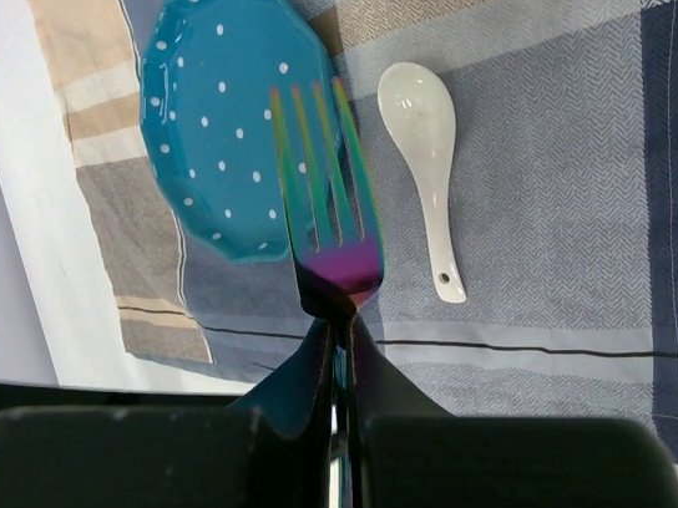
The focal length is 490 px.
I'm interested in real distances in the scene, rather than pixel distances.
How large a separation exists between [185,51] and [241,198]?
0.114 meters

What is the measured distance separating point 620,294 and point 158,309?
16.18 inches

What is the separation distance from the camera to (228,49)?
0.334m

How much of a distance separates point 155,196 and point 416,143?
0.273 m

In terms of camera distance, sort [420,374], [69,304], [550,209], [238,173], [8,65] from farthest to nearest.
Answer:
[69,304]
[8,65]
[238,173]
[420,374]
[550,209]

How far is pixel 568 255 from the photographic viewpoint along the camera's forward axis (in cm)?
23.9

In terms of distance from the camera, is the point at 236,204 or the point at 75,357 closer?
the point at 236,204

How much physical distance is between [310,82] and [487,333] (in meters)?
0.183

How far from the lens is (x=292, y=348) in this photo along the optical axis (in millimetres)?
380

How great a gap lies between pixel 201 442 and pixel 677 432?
27.0 centimetres

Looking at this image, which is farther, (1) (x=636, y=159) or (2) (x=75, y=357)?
(2) (x=75, y=357)

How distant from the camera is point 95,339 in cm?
61.5

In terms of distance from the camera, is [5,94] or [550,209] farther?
[5,94]

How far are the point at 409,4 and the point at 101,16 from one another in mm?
298

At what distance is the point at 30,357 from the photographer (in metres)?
0.733

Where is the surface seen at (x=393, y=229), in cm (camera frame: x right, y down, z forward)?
(3.3, -1.5, 29.6)

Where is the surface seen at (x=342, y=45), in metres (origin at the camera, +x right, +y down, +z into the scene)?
(0.002, -0.122, 0.285)

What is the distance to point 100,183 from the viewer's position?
487mm

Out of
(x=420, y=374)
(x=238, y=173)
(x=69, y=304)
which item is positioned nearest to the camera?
(x=420, y=374)

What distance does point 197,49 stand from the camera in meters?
0.351

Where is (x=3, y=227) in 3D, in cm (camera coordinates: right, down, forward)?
(-48.1, -3.8, 70.1)

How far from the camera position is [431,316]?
0.297 meters

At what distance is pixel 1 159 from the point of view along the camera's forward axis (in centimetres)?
64.9
